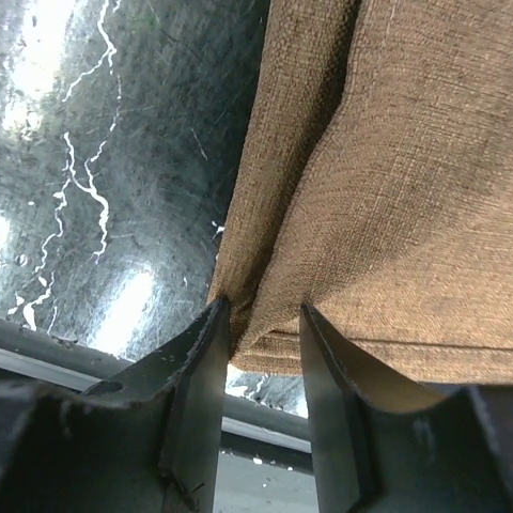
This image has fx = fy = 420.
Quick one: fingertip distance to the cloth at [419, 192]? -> About 7 centimetres straight-line.
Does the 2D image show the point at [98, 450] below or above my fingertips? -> The point at [98, 450] appears below the fingertips in the 2D image.
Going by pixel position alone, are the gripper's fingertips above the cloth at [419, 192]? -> No.
